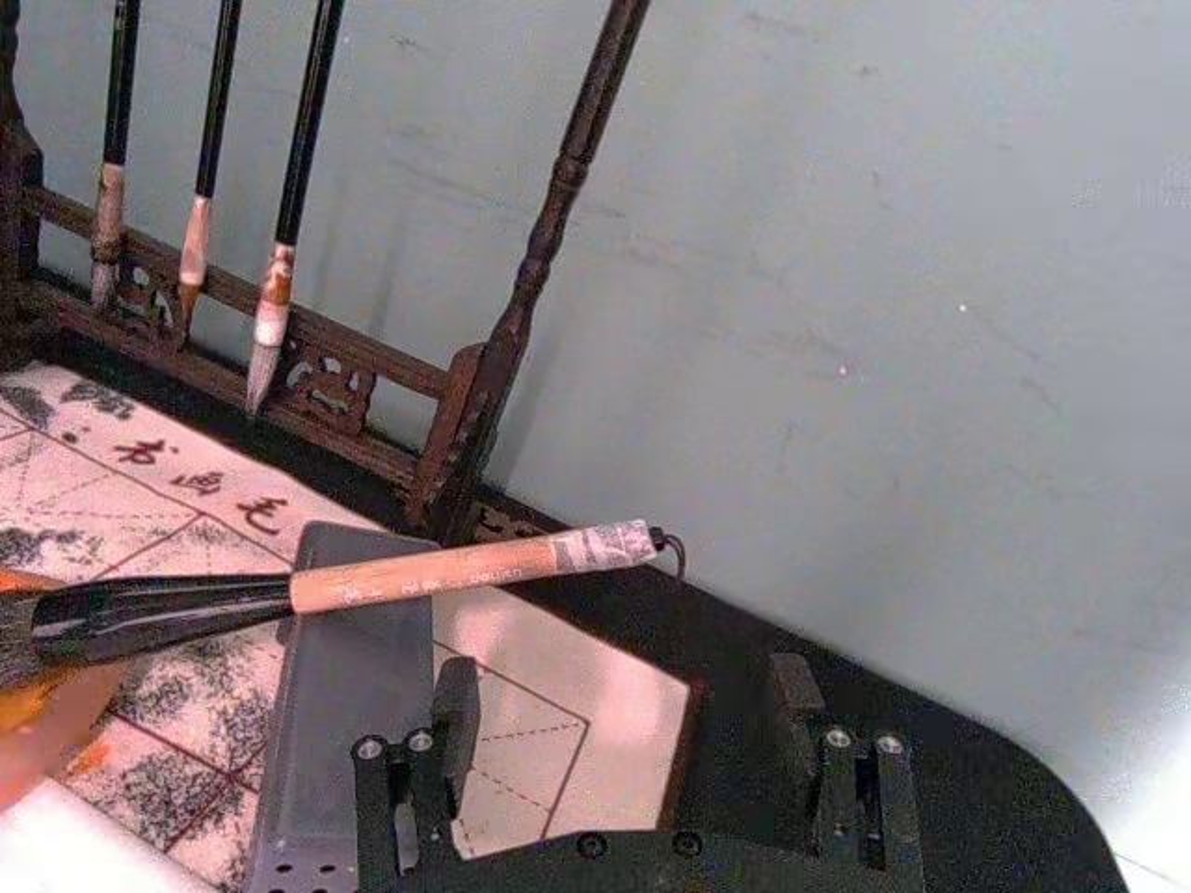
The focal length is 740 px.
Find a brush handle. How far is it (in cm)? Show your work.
Position in the image: (101, 622)
Edges: (153, 577), (167, 647)
Span in the image = √((167 − 153)² + (647 − 577)²) = 71 px
True span ≈ 2.2 cm
Distance = focal length × true span / span in the image = 740 × 2.2 / 71 = 22.9 cm
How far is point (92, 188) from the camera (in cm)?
47.3
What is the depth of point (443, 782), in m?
0.131
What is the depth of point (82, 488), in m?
0.330
